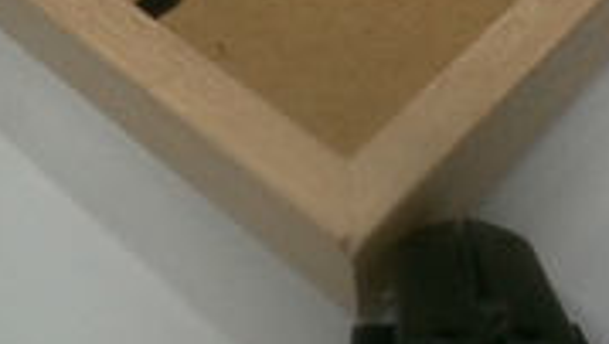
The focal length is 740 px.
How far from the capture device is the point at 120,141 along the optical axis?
0.444 feet

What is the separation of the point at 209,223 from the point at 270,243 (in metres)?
0.013

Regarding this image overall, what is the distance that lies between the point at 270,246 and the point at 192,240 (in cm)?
1.4

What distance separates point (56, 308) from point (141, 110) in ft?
0.112

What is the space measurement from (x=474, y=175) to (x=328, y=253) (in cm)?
2.4

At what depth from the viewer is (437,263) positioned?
0.082m

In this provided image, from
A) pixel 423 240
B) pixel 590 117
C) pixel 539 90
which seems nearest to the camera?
pixel 423 240

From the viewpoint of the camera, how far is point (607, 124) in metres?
0.127

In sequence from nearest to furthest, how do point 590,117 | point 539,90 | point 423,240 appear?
point 423,240 → point 539,90 → point 590,117

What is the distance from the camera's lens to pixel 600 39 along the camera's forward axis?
4.71 inches

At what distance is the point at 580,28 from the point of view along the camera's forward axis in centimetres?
10.7

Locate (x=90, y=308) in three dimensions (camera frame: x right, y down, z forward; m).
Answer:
(-0.033, 0.022, 0.118)

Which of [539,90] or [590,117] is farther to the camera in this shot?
[590,117]

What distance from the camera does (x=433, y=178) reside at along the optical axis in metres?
0.090

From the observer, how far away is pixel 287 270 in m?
0.118

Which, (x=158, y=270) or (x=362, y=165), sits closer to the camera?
(x=362, y=165)

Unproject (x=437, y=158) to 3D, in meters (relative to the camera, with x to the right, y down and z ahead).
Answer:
(0.017, -0.002, 0.093)

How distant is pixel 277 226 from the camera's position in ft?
0.338

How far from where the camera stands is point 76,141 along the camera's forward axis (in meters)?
0.136

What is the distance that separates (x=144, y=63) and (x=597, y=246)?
74 millimetres

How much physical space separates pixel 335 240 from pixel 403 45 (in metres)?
0.035

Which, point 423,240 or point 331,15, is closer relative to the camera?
point 423,240

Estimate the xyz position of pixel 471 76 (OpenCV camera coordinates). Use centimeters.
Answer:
(2.2, -1.3, 9.9)
